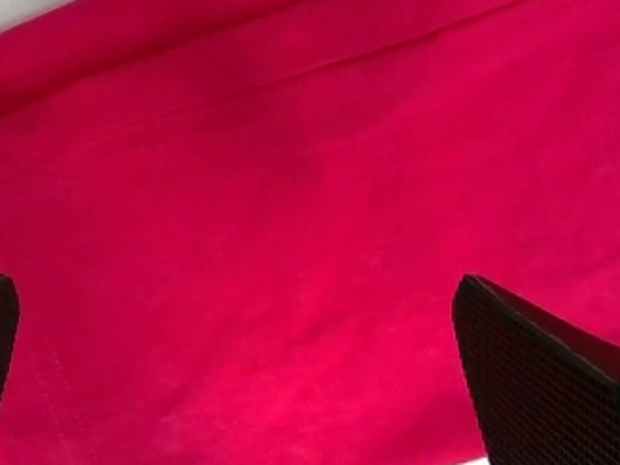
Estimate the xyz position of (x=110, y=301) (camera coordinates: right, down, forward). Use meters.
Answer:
(-0.057, 0.020, 0.208)

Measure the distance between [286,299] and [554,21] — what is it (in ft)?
0.33

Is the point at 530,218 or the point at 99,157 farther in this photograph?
the point at 530,218

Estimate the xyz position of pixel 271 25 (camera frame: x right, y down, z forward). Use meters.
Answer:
(-0.010, -0.050, 0.178)

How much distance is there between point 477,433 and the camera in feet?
0.81

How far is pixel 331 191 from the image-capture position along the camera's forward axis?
20.1 cm

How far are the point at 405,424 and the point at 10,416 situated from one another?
0.12 m

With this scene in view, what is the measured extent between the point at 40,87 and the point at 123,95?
0.02 m

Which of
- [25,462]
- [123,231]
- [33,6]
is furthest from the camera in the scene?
[25,462]

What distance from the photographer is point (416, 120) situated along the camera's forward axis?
19.3cm

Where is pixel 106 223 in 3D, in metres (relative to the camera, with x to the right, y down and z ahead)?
(-0.055, -0.002, 0.197)

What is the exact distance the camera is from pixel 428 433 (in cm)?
24.5

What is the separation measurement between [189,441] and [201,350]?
3.4 centimetres

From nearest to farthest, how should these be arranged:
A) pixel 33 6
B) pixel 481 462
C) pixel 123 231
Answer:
pixel 33 6 → pixel 123 231 → pixel 481 462

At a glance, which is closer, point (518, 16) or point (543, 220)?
point (518, 16)

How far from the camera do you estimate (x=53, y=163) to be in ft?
0.61

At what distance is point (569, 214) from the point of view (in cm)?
20.9

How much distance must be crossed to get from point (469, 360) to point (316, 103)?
0.251ft

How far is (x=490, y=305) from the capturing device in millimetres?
133

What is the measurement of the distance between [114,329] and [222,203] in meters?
0.05

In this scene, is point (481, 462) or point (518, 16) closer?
point (518, 16)

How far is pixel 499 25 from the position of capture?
18.3 centimetres

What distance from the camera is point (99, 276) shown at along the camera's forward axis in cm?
20.4
